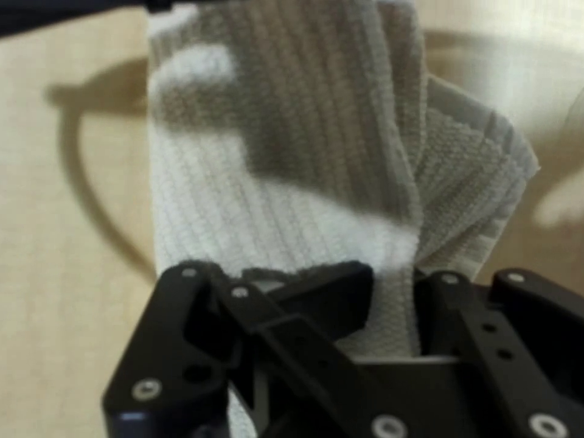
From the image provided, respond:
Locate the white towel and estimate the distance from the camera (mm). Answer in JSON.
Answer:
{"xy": [286, 158], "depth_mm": 143}

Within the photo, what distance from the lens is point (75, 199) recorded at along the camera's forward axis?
142 mm

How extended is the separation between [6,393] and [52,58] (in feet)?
0.36

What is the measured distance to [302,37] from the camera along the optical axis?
139 millimetres

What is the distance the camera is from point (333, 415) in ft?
0.25

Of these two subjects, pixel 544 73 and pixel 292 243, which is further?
pixel 544 73

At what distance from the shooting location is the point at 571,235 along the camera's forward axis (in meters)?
0.23

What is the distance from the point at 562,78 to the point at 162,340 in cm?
20.5

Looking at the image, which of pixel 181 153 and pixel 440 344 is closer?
pixel 440 344

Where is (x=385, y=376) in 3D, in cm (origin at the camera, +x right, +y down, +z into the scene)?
(1.7, 2.9, 8.4)

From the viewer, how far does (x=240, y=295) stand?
11.8 cm

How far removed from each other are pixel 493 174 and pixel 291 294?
0.09 meters

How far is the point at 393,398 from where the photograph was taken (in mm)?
75

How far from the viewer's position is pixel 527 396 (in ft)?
0.25

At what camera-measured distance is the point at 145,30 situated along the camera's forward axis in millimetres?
138

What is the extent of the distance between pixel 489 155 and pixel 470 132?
10 mm

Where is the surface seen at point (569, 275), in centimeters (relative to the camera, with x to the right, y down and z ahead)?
(14.4, 2.9, 23.5)
